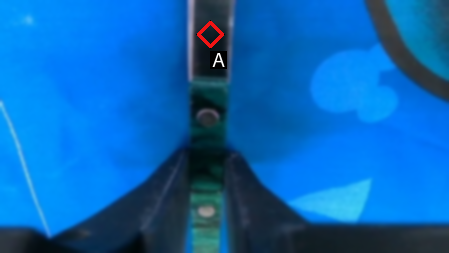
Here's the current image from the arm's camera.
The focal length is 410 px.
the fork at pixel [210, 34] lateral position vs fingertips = 2 mm to the right
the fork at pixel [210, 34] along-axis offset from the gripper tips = 6 mm
